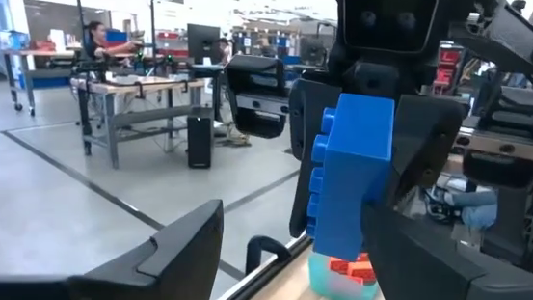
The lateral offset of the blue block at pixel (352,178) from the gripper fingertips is 1.6 centimetres right.
